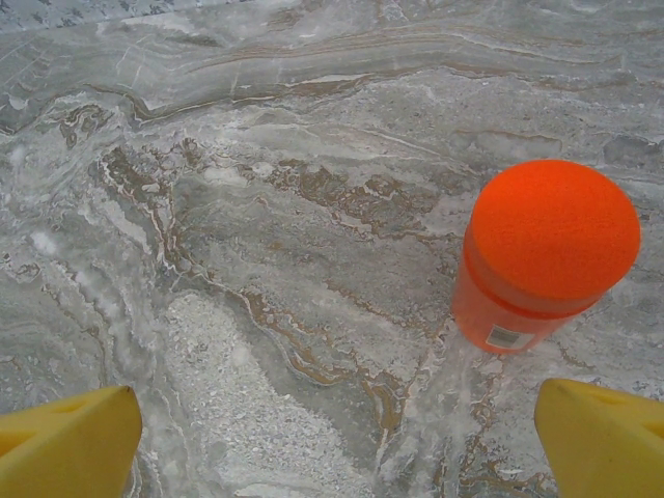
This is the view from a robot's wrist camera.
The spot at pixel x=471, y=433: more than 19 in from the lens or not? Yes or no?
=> no
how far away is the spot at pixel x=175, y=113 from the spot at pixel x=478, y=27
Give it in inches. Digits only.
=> 10
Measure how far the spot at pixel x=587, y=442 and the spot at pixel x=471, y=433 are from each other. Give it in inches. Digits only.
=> 6
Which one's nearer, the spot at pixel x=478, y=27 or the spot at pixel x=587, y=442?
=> spot at pixel x=587, y=442
